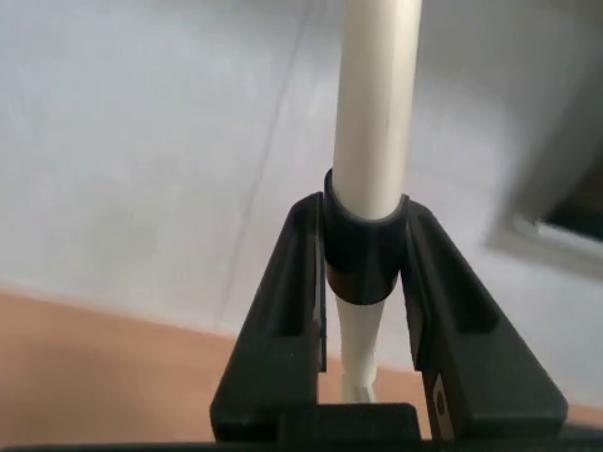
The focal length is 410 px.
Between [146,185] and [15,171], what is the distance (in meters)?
0.18

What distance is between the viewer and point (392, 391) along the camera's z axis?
68.3 cm

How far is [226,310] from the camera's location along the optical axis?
0.74 metres

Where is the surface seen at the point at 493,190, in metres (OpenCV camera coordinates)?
(0.318, -0.060, 0.657)

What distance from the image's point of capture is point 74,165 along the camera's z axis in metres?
0.62

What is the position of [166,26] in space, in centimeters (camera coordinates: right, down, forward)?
(-17.8, -26.3, 55.3)

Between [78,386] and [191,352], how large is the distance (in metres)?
0.16

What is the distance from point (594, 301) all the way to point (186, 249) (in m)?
0.78

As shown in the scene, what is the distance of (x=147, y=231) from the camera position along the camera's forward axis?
66.7 cm

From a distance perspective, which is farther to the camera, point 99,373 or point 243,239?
point 243,239

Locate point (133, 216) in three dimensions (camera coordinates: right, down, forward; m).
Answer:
(-0.261, -0.015, 0.656)

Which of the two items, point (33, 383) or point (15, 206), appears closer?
point (33, 383)

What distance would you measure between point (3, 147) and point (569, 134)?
85.4cm

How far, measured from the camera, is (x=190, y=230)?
0.67 meters

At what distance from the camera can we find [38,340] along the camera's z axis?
1.907 ft

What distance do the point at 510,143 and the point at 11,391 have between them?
2.501 feet

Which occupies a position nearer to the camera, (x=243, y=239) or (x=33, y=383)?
(x=33, y=383)

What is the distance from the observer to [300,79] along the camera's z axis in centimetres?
58.3

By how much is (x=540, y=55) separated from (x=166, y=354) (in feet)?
2.33

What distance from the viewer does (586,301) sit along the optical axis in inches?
29.77

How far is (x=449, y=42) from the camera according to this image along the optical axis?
1.858 ft
